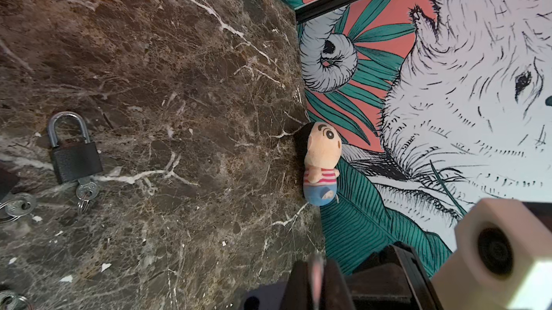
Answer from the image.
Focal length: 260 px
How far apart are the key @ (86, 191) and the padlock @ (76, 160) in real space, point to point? 2.9 cm
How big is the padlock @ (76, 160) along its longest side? 5.9 cm
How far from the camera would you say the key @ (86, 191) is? 24.2 cm
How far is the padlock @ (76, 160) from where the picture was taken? 23.4 cm
